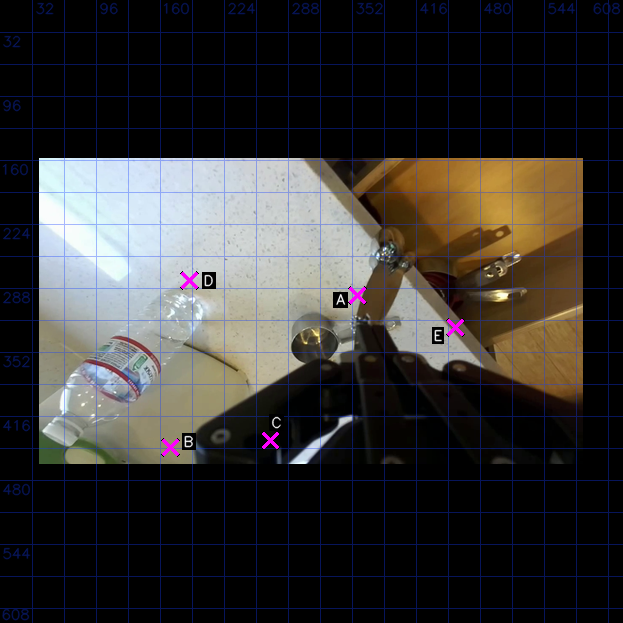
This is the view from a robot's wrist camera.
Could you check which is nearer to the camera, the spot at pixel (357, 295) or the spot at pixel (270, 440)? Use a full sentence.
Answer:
Of the spot at pixel (357, 295) and the spot at pixel (270, 440), the one in front from the camera's view is the spot at pixel (270, 440).
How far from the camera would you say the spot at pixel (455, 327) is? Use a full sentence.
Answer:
The estimated depth of the spot at pixel (455, 327) from the camera is 333 mm.
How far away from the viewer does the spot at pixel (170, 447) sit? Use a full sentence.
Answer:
Measured from the camera, the spot at pixel (170, 447) is 369 mm away.
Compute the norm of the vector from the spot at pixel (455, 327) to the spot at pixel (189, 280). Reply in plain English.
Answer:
Straight-line distance, the spot at pixel (455, 327) to the spot at pixel (189, 280): 318 mm.
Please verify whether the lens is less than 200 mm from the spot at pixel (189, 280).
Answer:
nope
